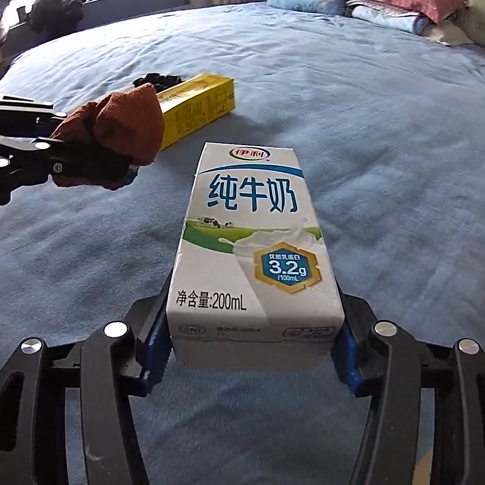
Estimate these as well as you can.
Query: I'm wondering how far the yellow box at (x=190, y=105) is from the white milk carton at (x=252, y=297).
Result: 25.2 cm
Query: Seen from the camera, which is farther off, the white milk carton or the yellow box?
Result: the yellow box
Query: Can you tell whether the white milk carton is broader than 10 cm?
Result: no
